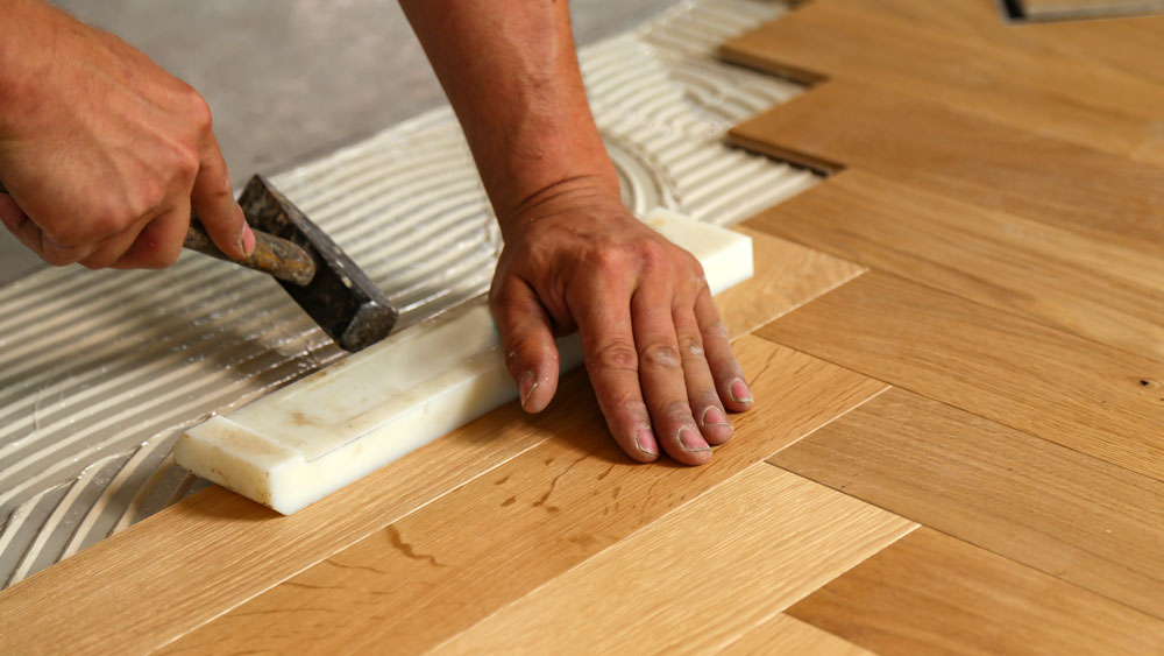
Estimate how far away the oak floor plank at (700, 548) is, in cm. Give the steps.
Edge pixels: (427, 655), (913, 524)
Actual size ≈ 23.6 cm
Apparent size = √((913 - 427)² + (655 - 524)²) = 503 px
Focal length ≈ 2390 px
Depth = focal length × actual size / apparent size = 2390 × 23.6 / 503 = 112.1 cm
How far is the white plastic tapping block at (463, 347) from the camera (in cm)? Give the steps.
Edge pixels: (216, 485), (751, 237)
Actual size ≈ 29.8 cm
Apparent size = √((751 - 216)² + (485 - 237)²) = 590 px
Depth = focal length × actual size / apparent size = 2390 × 29.8 / 590 = 120.7 cm
